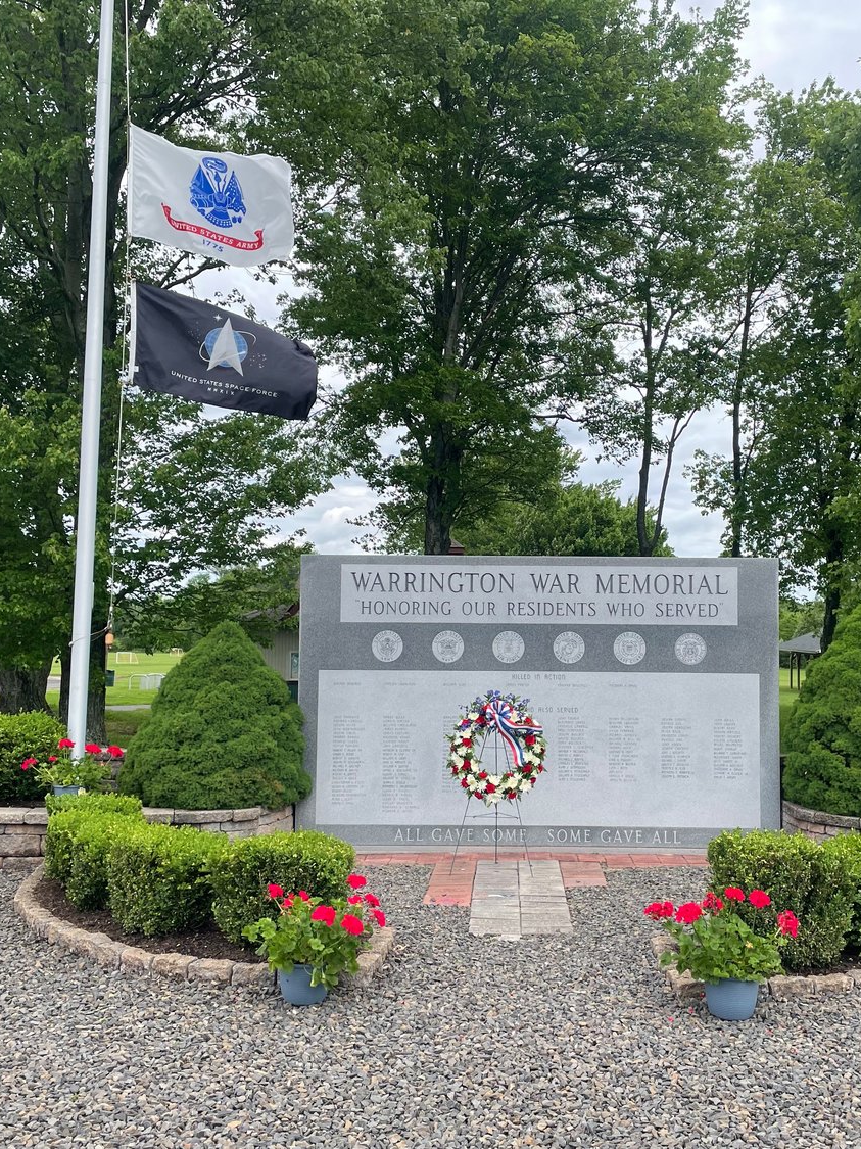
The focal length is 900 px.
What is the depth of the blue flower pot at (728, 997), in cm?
468.4
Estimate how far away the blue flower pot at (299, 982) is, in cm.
479.7
